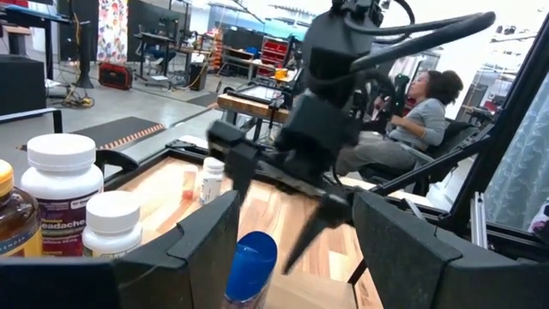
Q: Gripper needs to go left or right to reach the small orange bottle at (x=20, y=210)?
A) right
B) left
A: B) left
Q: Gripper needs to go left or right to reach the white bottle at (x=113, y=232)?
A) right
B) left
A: B) left
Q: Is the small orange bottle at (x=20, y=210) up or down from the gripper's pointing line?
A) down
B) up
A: A) down
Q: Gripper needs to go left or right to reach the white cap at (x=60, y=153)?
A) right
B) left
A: B) left
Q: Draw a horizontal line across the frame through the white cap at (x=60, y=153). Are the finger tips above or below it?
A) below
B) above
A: A) below
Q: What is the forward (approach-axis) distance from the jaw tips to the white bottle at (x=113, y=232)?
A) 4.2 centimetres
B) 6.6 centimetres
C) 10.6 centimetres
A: C) 10.6 centimetres
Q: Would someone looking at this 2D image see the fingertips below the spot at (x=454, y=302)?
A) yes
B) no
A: B) no
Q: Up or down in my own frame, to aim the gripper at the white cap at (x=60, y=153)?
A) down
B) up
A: A) down
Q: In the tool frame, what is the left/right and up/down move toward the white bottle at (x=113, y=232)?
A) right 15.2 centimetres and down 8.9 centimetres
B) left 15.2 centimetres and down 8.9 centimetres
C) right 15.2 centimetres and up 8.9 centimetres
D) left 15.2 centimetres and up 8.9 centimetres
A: B) left 15.2 centimetres and down 8.9 centimetres
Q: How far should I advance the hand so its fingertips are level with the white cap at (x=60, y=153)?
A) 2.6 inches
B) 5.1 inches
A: B) 5.1 inches
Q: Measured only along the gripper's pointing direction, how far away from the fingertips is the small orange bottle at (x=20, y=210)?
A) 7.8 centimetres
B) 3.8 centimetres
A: A) 7.8 centimetres
